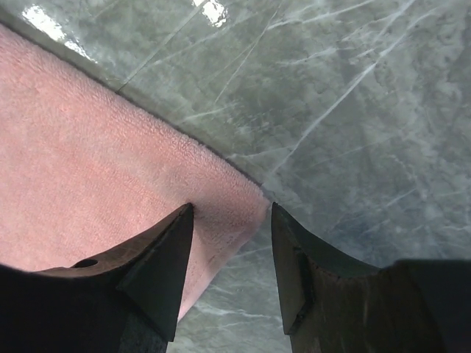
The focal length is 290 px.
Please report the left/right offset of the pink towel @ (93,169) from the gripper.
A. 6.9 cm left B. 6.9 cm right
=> A
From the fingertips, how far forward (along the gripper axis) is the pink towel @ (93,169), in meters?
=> 0.013 m
